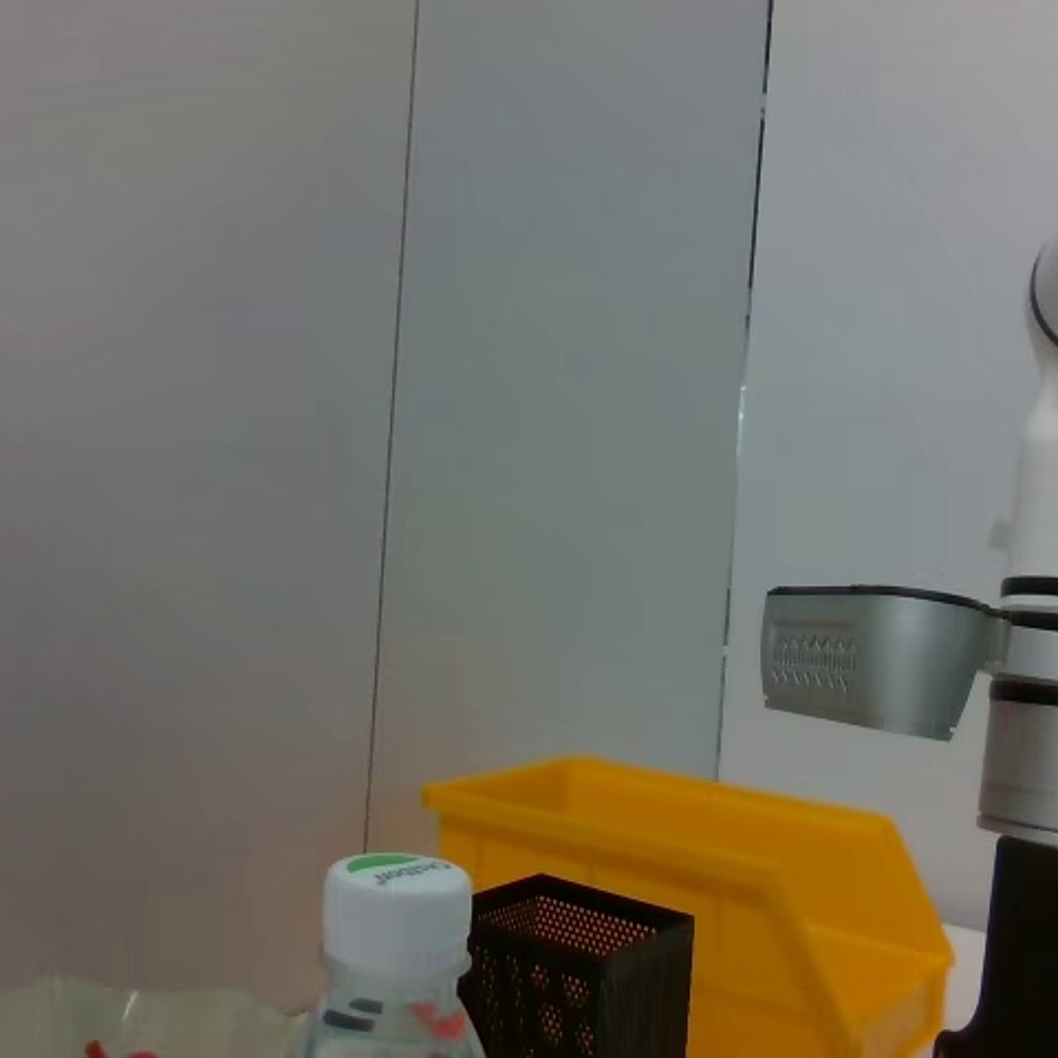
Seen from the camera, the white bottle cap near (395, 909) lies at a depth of 27.9 centimeters.
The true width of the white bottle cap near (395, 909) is 3.1 centimeters.
